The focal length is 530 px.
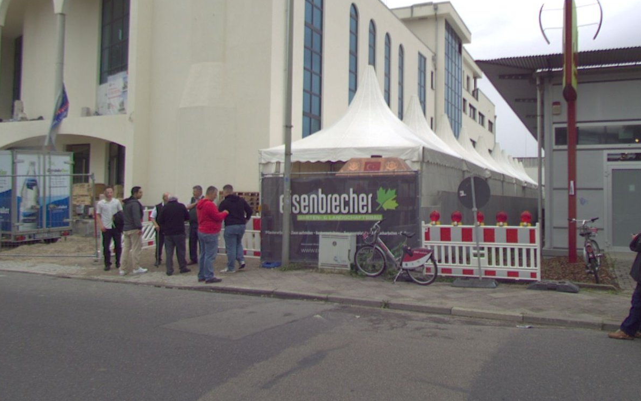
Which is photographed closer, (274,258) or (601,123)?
(274,258)

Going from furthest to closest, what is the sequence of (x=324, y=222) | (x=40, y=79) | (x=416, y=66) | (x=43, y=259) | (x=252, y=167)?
(x=416, y=66), (x=40, y=79), (x=252, y=167), (x=43, y=259), (x=324, y=222)

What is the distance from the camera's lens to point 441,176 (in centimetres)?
1555

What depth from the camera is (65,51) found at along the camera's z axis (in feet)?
81.6

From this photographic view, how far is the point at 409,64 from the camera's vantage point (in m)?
32.8

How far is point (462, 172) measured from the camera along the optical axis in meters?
18.3

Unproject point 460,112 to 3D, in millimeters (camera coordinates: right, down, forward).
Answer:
(11742, -7139, 43731)

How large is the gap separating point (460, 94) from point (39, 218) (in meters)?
35.9

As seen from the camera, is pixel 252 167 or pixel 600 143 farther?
pixel 252 167

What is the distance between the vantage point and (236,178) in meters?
19.1

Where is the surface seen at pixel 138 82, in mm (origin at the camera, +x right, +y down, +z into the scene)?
(-6850, -4321, 20437)

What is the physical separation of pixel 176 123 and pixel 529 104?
494 inches

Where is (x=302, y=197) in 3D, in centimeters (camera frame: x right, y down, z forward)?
(-35, -7, 1121)

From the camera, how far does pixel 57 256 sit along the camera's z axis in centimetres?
1408

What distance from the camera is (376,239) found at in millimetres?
10029

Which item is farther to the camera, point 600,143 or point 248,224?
point 600,143

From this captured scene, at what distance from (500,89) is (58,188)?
1324 centimetres

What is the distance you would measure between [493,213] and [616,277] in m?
12.1

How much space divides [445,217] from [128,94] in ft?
42.0

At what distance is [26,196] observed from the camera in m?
14.6

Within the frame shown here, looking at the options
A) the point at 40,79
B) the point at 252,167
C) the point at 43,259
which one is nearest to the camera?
the point at 43,259

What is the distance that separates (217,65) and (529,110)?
11.7 m

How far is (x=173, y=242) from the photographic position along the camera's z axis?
1101 cm
